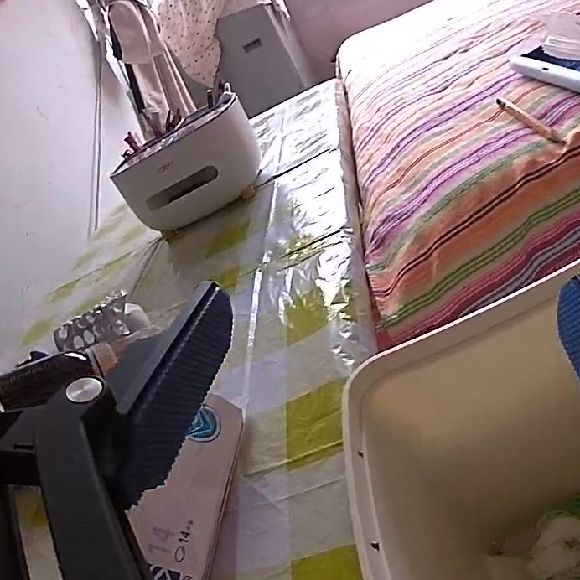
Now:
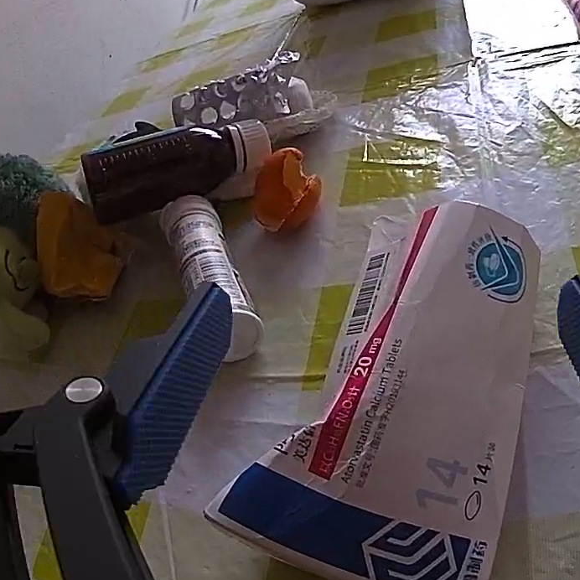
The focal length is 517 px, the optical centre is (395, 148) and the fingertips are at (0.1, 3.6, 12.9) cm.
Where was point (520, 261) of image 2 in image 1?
[213, 418]
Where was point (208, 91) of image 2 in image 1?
[73, 324]
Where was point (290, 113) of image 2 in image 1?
[130, 333]
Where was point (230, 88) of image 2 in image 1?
[86, 320]
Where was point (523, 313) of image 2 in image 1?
[219, 447]
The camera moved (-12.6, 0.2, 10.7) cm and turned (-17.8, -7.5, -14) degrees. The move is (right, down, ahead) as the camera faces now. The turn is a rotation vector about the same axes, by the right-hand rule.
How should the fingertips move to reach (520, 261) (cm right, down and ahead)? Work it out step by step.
In image 1: (213, 418)
Lens distortion: too large to triangulate
Estimated depth ≈ 16.7 cm
Right of the camera ≈ 4.2 cm
Down from the camera ≈ 3.8 cm
Offset = (right, down, depth) − fingertips = (4.2, 3.8, 16.7) − (0.1, 3.6, 12.9) = (4.1, 0.2, 3.8) cm
Would closing now pinch that exact spot? no
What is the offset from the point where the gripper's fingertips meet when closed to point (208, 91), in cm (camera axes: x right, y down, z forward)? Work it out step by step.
In image 1: (73, 324)
Lens distortion: too large to triangulate
Estimated depth ≈ 32.9 cm
Right of the camera ≈ -12.5 cm
Down from the camera ≈ -3.8 cm
Offset = (right, down, depth) − fingertips = (-12.5, -3.8, 32.9) − (0.1, 3.6, 12.9) = (-12.6, -7.4, 20.0) cm
Would closing now pinch that exact spot? no
